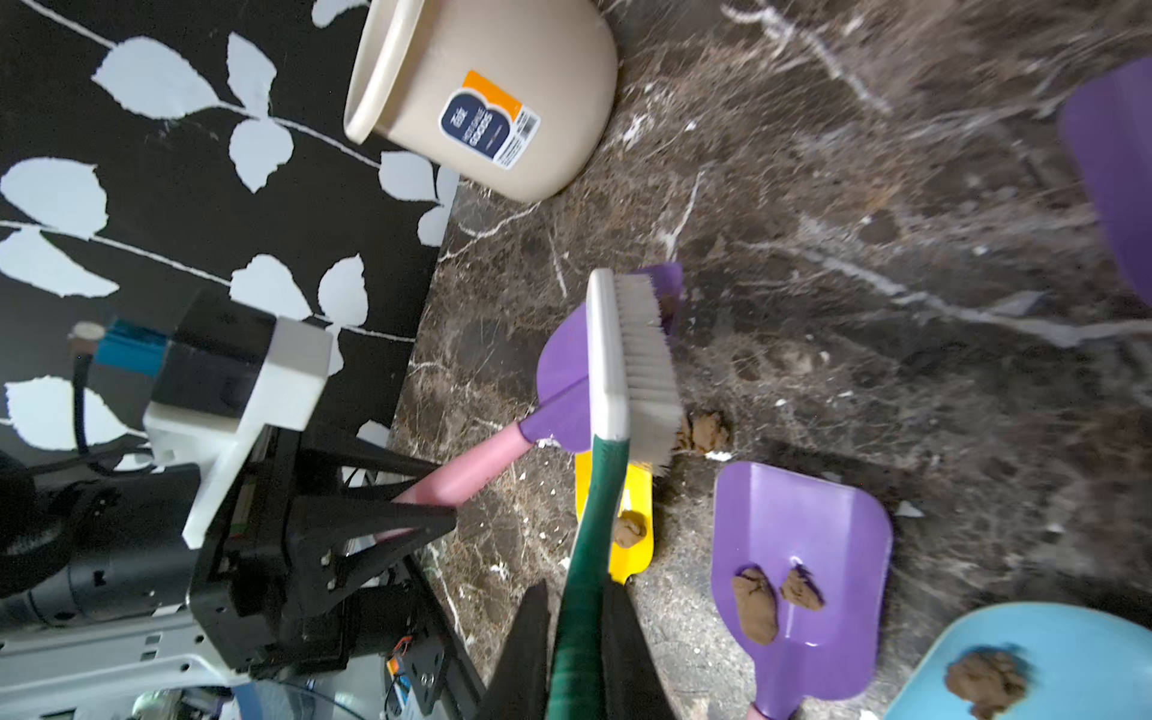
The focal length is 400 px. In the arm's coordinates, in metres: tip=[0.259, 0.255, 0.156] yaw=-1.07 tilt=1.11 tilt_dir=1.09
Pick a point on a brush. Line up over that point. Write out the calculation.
Brush: at (633, 401)
Spot straight below the gripper: (795, 575)
Error right in the image ~ 0.004 m
Error up in the image ~ 0.049 m
Image right, in the arm's axes = (cos(yaw), sin(yaw)) = (cos(-1.07), sin(-1.07)) = (0.480, -0.877)
Image up, in the arm's axes = (-sin(yaw), cos(yaw)) = (0.877, 0.480)
Move = error right * image right + error up * image up = 0.004 * (0.480, -0.877) + 0.049 * (0.877, 0.480) = (0.045, 0.020) m
Target = tip + move = (0.259, 0.255) + (0.045, 0.020) = (0.304, 0.275) m
Distance to move = sqrt(0.045**2 + 0.020**2) = 0.049 m
Already lined up (within 0.02 m)? 0.049 >= 0.02, so no
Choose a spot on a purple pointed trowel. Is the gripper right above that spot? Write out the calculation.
Purple pointed trowel: at (789, 518)
Spot straight below the gripper: (795, 575)
Error right in the image ~ 0.003 m
Error up in the image ~ 0.021 m
Image right, in the arm's axes = (cos(yaw), sin(yaw)) = (cos(-1.07), sin(-1.07)) = (0.480, -0.877)
Image up, in the arm's axes = (-sin(yaw), cos(yaw)) = (0.877, 0.480)
Move = error right * image right + error up * image up = 0.003 * (0.480, -0.877) + 0.021 * (0.877, 0.480) = (0.020, 0.007) m
Target = tip + move = (0.259, 0.255) + (0.020, 0.007) = (0.279, 0.262) m
Distance to move = sqrt(0.020**2 + 0.007**2) = 0.021 m
Lined up (within 0.02 m)? 0.021 >= 0.02, so no
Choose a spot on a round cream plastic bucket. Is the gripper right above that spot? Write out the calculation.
Round cream plastic bucket: at (482, 81)
Spot straight below the gripper: (795, 575)
Error right in the image ~ -0.113 m
Error up in the image ~ 0.298 m
Image right, in the arm's axes = (cos(yaw), sin(yaw)) = (cos(-1.07), sin(-1.07)) = (0.480, -0.877)
Image up, in the arm's axes = (-sin(yaw), cos(yaw)) = (0.877, 0.480)
Move = error right * image right + error up * image up = -0.113 * (0.480, -0.877) + 0.298 * (0.877, 0.480) = (0.207, 0.242) m
Target = tip + move = (0.259, 0.255) + (0.207, 0.242) = (0.466, 0.497) m
Distance to move = sqrt(0.207**2 + 0.242**2) = 0.318 m
Lined up (within 0.02 m)? 0.318 >= 0.02, so no
